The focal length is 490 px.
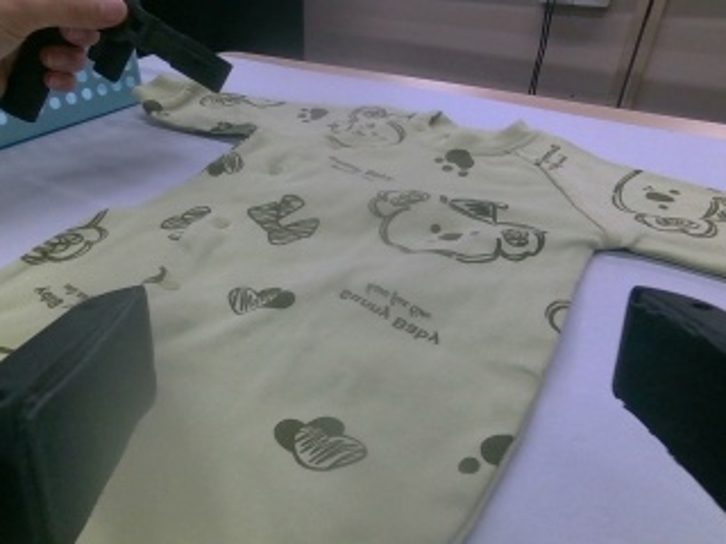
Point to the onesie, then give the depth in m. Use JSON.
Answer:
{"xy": [366, 261], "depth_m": 0.250}

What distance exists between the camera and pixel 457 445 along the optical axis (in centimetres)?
16.7

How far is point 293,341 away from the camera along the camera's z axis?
0.674 ft

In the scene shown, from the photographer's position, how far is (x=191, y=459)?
158mm

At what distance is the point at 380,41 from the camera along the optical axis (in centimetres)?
156.7

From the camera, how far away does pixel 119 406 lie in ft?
0.244

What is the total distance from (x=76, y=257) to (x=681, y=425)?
271 millimetres

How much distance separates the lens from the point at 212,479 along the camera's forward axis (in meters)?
0.152

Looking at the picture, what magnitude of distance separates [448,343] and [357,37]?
1.595 m

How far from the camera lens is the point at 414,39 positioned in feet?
4.961

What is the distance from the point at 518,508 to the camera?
0.153 m

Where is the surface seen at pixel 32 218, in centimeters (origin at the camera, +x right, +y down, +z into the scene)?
(-20.5, -3.3, 29.4)

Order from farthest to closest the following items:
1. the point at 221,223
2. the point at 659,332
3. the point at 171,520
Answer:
the point at 221,223 → the point at 171,520 → the point at 659,332

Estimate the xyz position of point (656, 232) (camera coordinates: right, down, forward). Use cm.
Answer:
(15.8, -2.1, 27.2)

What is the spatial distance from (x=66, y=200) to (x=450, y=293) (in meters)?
0.254

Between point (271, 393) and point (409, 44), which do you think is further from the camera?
point (409, 44)

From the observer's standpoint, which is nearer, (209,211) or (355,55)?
(209,211)

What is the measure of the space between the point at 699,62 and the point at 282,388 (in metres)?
1.477
